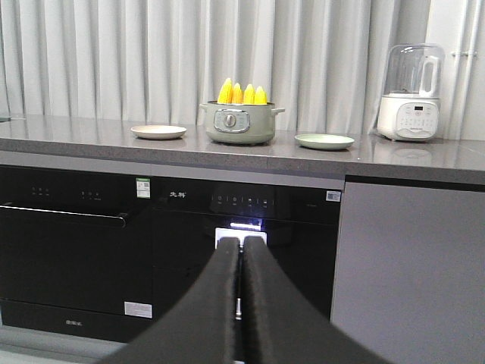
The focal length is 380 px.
Input: As the camera sees it, on which side, right or left, is the corn free to be touched without a sideways swipe also catching the white blender?
Output: Left
Input: Which should a helper touch first if told to work through the objects from right to left in this photo, the white blender or the corn?
Output: The white blender
